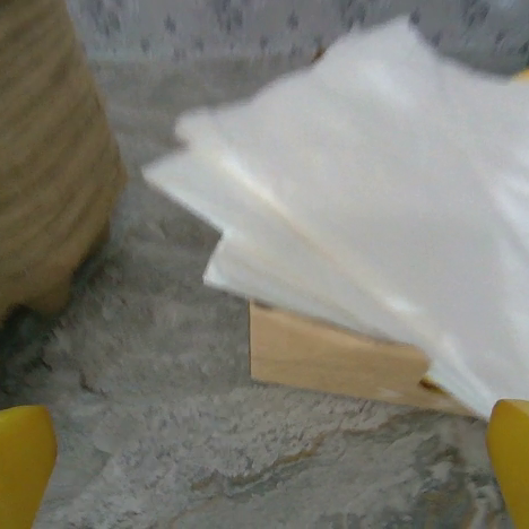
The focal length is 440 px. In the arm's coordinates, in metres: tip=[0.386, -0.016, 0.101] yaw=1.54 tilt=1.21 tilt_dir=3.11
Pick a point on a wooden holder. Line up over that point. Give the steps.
Wooden holder: at (334, 353)
Where the gripper would land: (276, 526)
Error right in the picture ≈ 0.022 m
Error up in the picture ≈ 0.045 m
Picture right, in the arm's axes = (cos(yaw), sin(yaw)) = (cos(1.54), sin(1.54)) = (0.031, 1.000)
Picture up, in the arm's axes = (-sin(yaw), cos(yaw)) = (-1.000, 0.031)
Move = error right × picture right + error up × picture up = 0.022 × (0.031, 1.000) + 0.045 × (-1.000, 0.031) = (-0.044, 0.023) m
New position = tip + move = (0.386, -0.016) + (-0.044, 0.023) = (0.342, 0.007) m
Length of the move = √((-0.044)² + 0.023²) = 0.050 m
Lined up already (within 0.02 m)? 0.050 ≥ 0.02, so no
